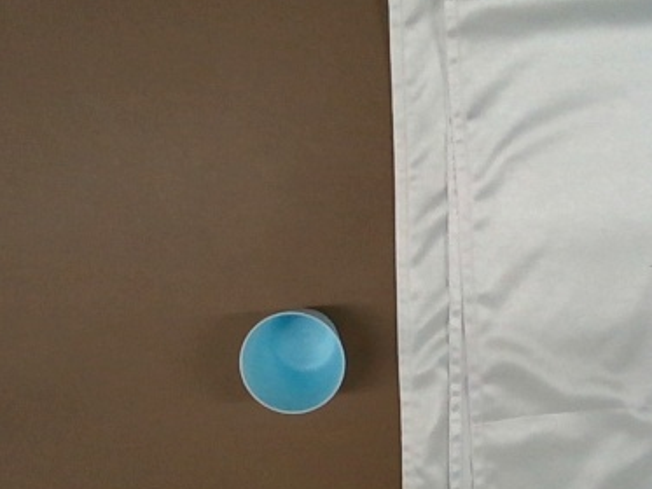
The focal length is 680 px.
<question>How far from the camera would you say the spot at (422,89) is?</question>
<answer>554 millimetres</answer>
<question>How much distance separates the camera from the spot at (123,147)?</question>
<answer>578 millimetres</answer>
<question>How much distance separates the camera from the spot at (130,365)?</question>
<answer>588 millimetres</answer>
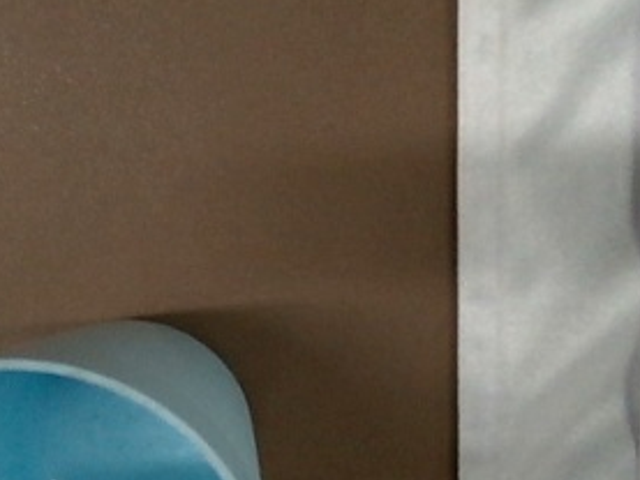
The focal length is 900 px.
<question>How far from the camera would you say the spot at (273,208) is?</question>
<answer>211 millimetres</answer>
<question>How much distance separates the camera from the spot at (539,139)?</question>
<answer>208 millimetres</answer>
<question>How much distance separates the camera from the spot at (21,264)?</question>
<answer>213 millimetres</answer>
